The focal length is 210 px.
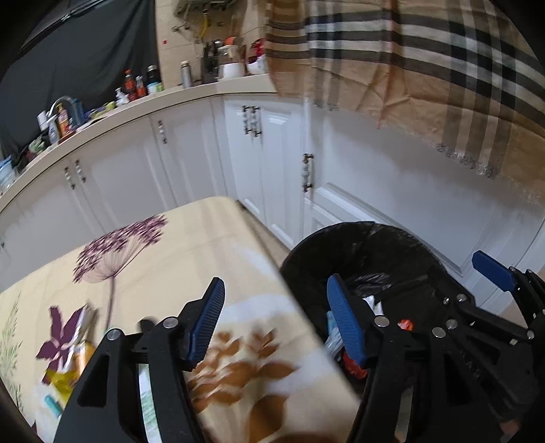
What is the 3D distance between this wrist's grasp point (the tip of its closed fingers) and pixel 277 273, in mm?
59

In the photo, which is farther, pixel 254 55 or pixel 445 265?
pixel 254 55

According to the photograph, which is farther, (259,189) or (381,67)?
(259,189)

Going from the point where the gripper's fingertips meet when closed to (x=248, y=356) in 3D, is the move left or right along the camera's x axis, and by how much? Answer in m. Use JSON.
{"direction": "left", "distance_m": 0.019}

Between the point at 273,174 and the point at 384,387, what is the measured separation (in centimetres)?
76.0

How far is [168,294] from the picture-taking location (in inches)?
6.81

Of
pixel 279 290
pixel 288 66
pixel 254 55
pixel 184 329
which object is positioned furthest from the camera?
pixel 254 55

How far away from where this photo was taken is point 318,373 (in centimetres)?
11.7

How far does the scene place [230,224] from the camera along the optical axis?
0.24 metres

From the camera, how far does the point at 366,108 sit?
10.86 inches

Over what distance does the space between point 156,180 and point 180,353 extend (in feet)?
3.38

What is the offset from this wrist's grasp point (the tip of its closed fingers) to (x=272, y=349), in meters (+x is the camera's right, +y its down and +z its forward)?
(-0.002, 0.053, 0.003)

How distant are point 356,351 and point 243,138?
2.980ft

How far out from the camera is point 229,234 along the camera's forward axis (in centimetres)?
23.0

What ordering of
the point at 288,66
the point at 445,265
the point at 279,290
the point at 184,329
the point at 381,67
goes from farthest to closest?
the point at 288,66 → the point at 445,265 → the point at 381,67 → the point at 279,290 → the point at 184,329

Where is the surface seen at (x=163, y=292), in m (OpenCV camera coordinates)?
(-0.108, 0.062, 0.174)

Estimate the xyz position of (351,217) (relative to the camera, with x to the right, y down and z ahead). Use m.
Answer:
(0.195, -0.028, 0.516)

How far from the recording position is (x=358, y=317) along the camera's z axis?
80mm

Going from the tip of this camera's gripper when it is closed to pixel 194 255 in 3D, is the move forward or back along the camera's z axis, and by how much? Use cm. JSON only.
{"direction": "forward", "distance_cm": 7.9}

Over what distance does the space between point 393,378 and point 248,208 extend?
1126mm

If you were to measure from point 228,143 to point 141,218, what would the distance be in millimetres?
604

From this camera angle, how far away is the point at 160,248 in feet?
0.72

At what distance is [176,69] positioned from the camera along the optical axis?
0.98 m

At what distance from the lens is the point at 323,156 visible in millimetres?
507

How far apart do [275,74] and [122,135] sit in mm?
739

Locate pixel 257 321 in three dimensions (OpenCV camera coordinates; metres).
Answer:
(-0.014, 0.073, 0.152)

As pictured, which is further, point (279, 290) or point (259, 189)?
point (259, 189)
